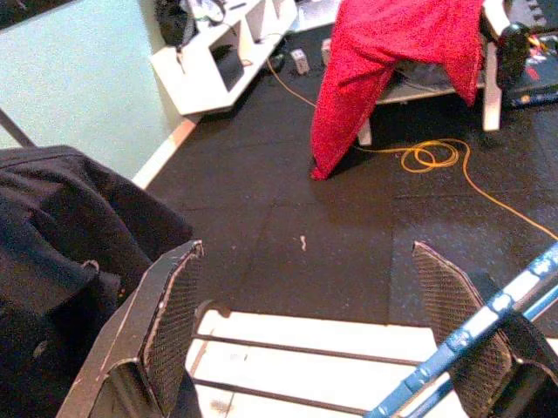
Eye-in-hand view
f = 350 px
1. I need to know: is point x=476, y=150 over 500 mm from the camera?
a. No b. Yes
b
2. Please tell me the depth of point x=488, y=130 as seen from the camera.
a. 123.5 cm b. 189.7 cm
a
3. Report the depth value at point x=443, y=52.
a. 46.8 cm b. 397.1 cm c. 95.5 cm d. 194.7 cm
c
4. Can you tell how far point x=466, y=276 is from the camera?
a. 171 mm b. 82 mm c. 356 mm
b
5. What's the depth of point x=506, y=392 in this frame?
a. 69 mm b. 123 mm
a
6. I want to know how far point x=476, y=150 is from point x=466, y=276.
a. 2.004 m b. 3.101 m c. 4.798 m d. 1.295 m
d
